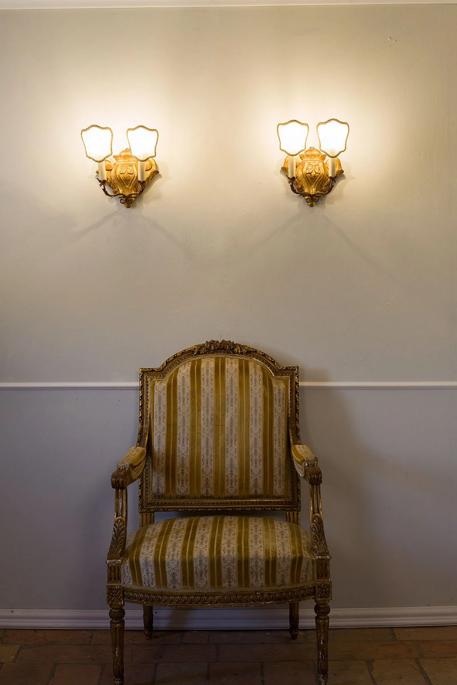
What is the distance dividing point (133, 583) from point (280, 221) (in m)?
1.53

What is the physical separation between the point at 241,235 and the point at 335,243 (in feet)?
1.32

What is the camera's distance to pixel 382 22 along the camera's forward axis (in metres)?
2.46

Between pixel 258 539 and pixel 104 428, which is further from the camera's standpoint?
pixel 104 428

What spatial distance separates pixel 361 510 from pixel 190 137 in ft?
5.78

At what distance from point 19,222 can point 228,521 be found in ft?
5.02

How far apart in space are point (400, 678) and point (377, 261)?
1622 millimetres

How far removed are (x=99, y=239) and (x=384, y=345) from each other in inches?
51.6

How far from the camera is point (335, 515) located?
2521 mm

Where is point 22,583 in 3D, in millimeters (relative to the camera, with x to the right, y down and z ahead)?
(-897, 1050, 2531)

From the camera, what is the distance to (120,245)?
2.50 metres

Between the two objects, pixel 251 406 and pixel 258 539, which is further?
pixel 251 406

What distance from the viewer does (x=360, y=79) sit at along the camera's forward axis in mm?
2459

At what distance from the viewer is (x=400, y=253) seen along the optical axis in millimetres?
2502

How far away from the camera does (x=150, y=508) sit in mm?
2326

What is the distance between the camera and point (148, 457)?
2363 mm

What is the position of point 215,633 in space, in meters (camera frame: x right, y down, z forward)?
(-0.05, 1.23, 2.46)

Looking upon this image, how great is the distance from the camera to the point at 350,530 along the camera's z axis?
8.27 feet

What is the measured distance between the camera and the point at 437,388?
2.51m

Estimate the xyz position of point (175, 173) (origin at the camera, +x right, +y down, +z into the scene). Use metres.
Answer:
(-0.23, -0.72, 2.49)
